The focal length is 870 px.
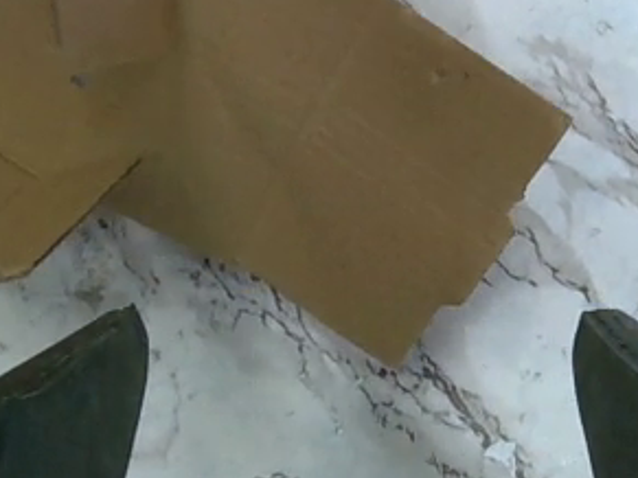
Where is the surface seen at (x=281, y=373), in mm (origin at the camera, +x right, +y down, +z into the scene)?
(-10, 37, 242)

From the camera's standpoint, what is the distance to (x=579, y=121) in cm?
25.4

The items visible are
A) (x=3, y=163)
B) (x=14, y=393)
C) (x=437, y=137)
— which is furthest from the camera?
(x=3, y=163)

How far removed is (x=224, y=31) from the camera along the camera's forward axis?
186 mm

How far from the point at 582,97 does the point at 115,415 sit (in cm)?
17.7

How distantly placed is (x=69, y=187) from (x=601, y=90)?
15.6 centimetres

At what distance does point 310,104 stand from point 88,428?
0.092 metres

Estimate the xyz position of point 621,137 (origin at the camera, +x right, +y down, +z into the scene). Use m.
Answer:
(0.092, -0.031, 0.254)

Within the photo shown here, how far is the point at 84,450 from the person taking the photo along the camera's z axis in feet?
0.402

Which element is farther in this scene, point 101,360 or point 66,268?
point 66,268

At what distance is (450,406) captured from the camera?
0.242m

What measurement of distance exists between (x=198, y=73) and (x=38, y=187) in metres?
0.049

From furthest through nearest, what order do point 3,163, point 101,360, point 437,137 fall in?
1. point 3,163
2. point 437,137
3. point 101,360

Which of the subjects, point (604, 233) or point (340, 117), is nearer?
point (340, 117)

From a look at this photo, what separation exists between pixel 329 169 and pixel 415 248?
0.027 m

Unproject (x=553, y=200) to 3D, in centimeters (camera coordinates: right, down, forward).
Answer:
(7.0, -1.1, 25.0)

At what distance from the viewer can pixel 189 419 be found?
24.0cm

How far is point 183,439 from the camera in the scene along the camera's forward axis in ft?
0.786

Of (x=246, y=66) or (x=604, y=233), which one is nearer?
(x=246, y=66)

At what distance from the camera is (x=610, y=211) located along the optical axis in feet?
0.821

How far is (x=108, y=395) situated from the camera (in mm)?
132

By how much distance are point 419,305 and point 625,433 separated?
9.0 cm

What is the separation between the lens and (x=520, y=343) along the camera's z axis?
0.244 meters
